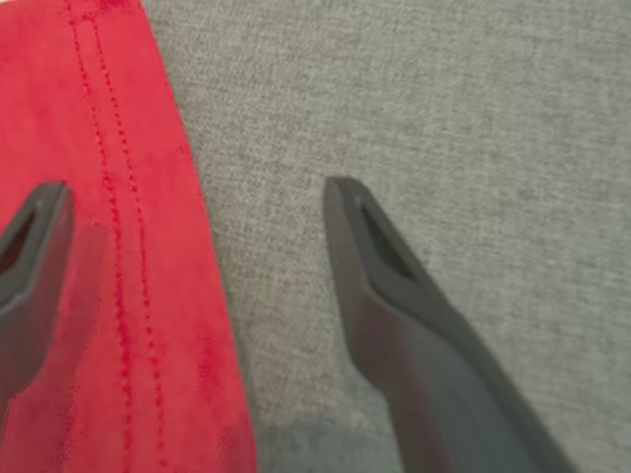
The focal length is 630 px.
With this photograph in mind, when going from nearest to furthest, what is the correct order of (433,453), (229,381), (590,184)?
(433,453)
(229,381)
(590,184)

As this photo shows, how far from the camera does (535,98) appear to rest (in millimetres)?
140

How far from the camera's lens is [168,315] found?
11.0cm

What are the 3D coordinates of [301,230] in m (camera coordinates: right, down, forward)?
(-0.003, -0.001, 0.125)

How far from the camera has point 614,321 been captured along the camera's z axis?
4.91 inches

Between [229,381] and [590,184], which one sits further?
[590,184]

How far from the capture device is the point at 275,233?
4.90 inches

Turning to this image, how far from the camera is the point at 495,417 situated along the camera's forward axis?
0.075 metres

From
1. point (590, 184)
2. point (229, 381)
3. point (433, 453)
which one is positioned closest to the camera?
point (433, 453)

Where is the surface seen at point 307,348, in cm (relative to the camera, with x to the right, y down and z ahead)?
(-0.2, 2.0, 11.8)

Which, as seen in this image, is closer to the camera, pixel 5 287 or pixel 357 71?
pixel 5 287

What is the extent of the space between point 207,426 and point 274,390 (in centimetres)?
1.4

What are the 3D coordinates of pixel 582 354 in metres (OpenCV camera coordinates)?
(0.044, 0.019, 0.122)

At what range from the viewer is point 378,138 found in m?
0.134

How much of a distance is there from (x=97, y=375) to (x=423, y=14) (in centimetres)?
10.5

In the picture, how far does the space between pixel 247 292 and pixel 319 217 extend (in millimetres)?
20

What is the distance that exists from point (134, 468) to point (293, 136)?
0.069 m

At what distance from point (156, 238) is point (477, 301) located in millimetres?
58

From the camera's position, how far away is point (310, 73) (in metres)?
0.138

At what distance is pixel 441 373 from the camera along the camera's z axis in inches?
3.14

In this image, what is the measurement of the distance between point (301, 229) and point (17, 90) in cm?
6.6

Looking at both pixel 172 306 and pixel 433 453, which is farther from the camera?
pixel 172 306

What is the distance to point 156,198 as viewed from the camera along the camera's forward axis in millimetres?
117
